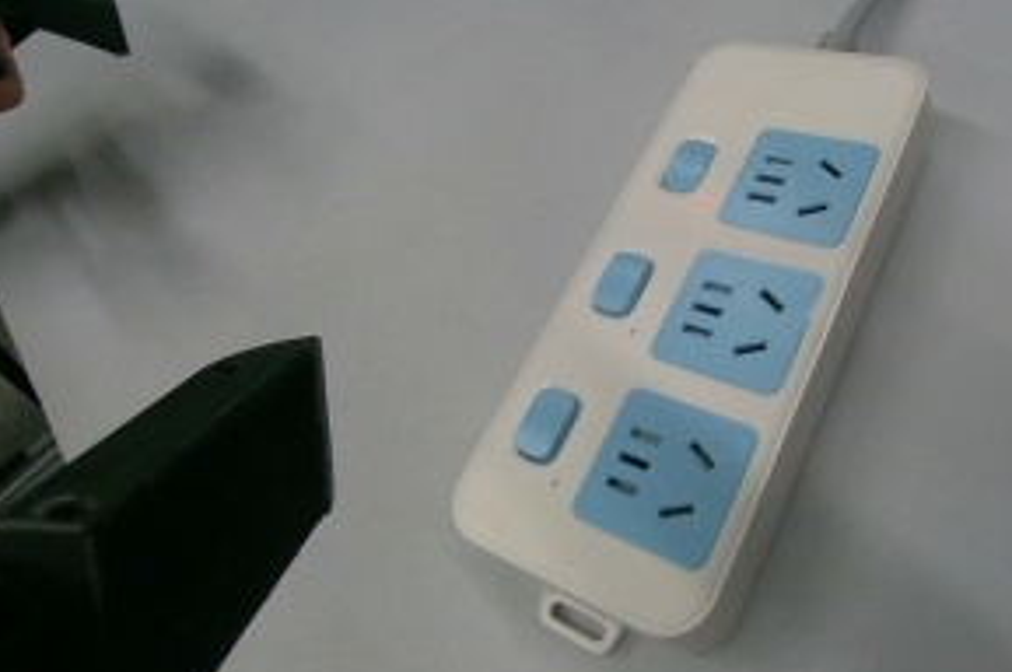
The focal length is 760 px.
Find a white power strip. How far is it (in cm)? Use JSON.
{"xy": [625, 488], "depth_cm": 17.3}
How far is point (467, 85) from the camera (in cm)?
31.6
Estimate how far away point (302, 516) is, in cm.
8.5
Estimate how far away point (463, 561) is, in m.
0.209
